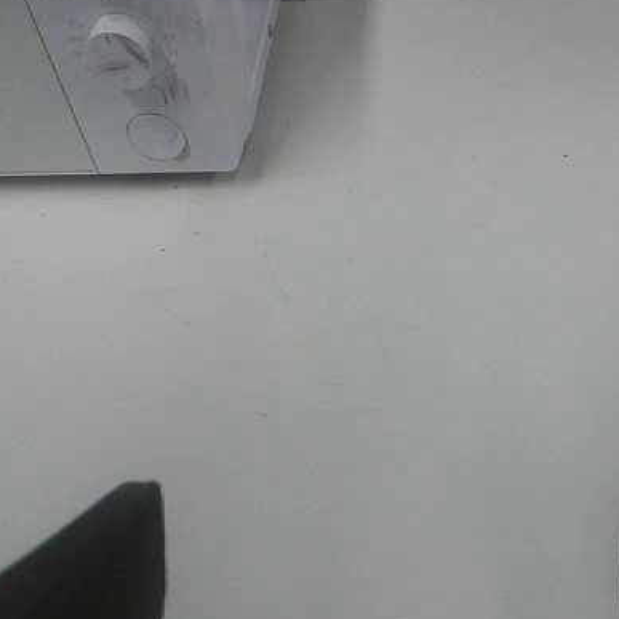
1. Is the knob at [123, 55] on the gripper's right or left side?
It's left for the knob at [123, 55].
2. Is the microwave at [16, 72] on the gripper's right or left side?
It's left for the microwave at [16, 72].
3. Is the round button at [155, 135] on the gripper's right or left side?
It's left for the round button at [155, 135].
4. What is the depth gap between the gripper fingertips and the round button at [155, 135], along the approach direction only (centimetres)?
The round button at [155, 135]: 41.1 cm.
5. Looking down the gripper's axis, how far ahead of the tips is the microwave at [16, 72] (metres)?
Approx. 0.394 m.
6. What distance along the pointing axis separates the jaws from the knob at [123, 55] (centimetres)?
That'd be 36.4 cm.
